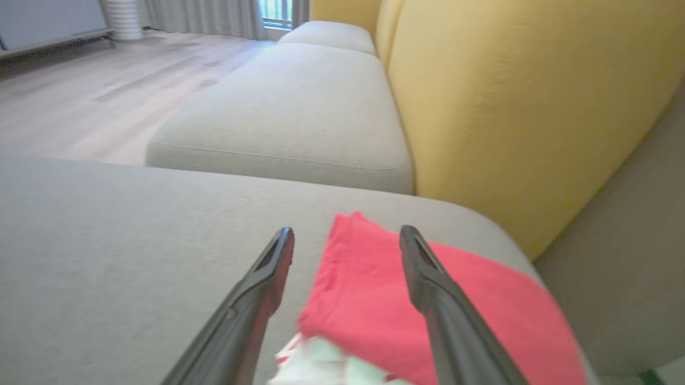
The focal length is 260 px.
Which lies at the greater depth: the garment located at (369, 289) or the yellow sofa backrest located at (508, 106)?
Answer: The yellow sofa backrest sits farther back.
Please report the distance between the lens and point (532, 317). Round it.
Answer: Roughly 20 centimeters from the viewpoint.
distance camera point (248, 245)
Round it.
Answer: Roughly 27 centimeters from the viewpoint.
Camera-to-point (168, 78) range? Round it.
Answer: I'd say 175 centimeters.
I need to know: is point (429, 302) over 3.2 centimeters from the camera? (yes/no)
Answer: Yes.
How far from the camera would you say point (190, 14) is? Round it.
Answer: It's about 297 centimeters away.
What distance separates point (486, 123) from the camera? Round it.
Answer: 40 centimeters, roughly.
